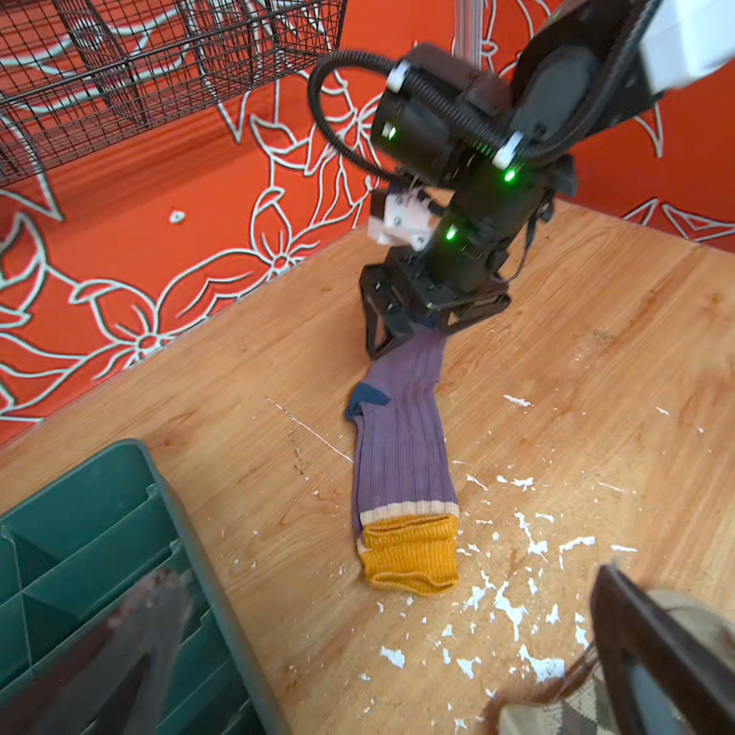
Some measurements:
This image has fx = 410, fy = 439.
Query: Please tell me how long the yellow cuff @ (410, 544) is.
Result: 8.1 centimetres.
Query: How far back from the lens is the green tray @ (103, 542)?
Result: 33.9 centimetres.
